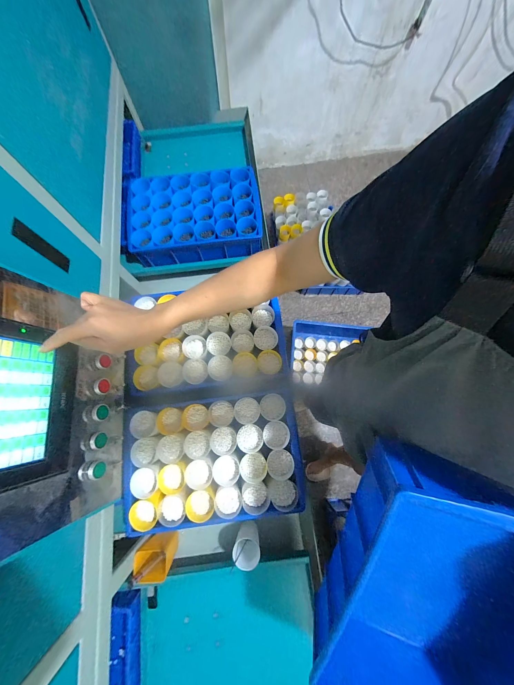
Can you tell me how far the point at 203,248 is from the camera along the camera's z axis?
71.6 cm

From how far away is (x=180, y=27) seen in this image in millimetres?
852

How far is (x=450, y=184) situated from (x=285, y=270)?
0.193 m

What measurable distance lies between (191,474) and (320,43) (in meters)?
1.767

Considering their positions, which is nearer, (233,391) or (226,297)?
(226,297)

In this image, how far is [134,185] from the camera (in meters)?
0.704

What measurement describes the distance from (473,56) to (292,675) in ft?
8.183

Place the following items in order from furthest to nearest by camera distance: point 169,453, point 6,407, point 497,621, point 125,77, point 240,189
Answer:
point 125,77 > point 240,189 > point 169,453 > point 497,621 > point 6,407

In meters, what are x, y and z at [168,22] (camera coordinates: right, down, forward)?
(-0.326, -1.179, 0.845)

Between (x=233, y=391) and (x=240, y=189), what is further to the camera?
(x=240, y=189)

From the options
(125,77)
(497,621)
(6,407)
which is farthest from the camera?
(125,77)

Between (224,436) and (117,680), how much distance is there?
55.6 cm

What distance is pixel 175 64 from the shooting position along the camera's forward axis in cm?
94.9

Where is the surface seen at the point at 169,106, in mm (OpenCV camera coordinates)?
(-407, -1095, 1061)

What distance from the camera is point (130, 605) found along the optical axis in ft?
1.641

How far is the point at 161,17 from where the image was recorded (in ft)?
2.739

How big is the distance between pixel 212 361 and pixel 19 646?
1.608 feet

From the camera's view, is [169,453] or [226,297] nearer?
[226,297]

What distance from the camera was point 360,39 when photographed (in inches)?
41.87

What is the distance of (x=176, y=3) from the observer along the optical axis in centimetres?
80.1

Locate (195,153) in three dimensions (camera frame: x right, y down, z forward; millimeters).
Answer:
(-238, -734, 891)

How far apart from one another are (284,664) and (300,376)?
880 mm

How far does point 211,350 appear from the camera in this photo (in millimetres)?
602
